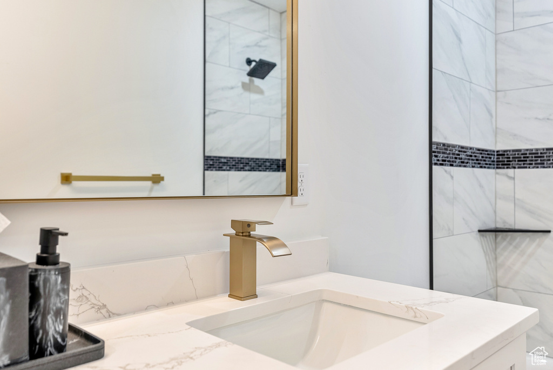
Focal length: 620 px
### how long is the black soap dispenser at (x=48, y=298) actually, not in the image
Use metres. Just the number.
0.191

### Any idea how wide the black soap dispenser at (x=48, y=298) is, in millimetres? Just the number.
60

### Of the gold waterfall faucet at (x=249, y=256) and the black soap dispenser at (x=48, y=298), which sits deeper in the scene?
gold waterfall faucet

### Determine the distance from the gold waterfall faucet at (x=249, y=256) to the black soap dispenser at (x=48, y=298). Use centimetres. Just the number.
44.3

